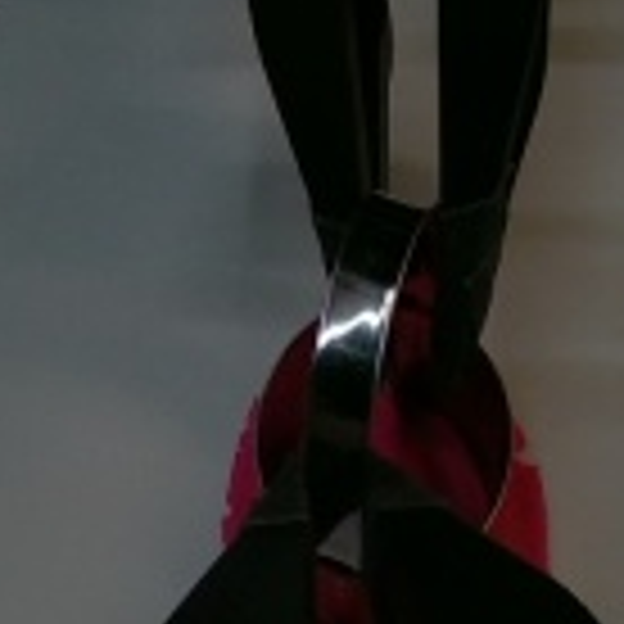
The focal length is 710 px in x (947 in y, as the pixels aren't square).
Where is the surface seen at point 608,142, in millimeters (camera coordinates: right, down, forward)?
(87, -37, 208)

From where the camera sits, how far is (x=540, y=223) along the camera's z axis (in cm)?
19.7

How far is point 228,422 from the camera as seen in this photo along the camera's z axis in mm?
175

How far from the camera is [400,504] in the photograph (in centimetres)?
11.8

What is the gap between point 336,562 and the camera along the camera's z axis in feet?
0.399

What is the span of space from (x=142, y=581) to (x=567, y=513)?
0.100 metres

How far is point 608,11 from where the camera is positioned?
0.231 metres

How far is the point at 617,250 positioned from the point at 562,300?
21 millimetres

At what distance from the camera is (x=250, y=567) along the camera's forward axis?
10.6 cm

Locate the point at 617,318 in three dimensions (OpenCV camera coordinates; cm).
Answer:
(8.0, 0.1, 18.4)

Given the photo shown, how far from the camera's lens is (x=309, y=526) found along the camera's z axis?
4.35 inches

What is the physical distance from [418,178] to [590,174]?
4.9 centimetres

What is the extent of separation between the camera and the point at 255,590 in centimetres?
9.8

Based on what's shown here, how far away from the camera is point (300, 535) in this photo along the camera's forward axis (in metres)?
0.110

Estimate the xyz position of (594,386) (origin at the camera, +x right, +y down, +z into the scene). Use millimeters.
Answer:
(71, 14, 175)
